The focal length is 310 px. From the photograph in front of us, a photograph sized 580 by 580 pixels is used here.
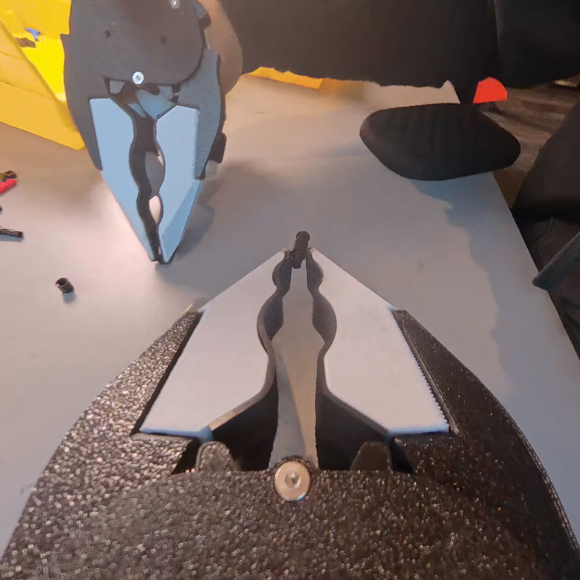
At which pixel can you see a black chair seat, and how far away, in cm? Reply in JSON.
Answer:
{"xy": [439, 140], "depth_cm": 32.8}

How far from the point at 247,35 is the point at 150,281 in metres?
0.201

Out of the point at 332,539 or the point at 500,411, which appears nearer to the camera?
the point at 332,539

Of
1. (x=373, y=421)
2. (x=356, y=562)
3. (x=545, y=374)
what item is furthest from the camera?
(x=545, y=374)

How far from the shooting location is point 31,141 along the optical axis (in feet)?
0.996

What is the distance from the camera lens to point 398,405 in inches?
2.70

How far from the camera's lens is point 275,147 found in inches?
13.12

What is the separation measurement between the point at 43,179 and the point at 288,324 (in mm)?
251

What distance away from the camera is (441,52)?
27.6cm

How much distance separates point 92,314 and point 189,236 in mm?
87

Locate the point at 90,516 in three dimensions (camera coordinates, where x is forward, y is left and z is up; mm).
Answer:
(53, 33, -38)

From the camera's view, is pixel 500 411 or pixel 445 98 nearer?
pixel 500 411

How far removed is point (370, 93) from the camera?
42.9cm

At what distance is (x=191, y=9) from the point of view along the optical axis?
16.8cm

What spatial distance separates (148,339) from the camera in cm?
19.7

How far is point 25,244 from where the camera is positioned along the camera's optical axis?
0.763 feet

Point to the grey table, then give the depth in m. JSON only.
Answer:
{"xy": [53, 375], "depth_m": 0.181}

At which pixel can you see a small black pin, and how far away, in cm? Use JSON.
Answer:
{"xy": [300, 241], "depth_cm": 15.2}

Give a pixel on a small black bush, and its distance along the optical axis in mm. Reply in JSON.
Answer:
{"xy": [64, 284], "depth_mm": 211}

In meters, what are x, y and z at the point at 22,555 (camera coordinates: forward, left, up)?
(0.049, 0.040, -0.040)

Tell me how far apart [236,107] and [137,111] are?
7.89 inches
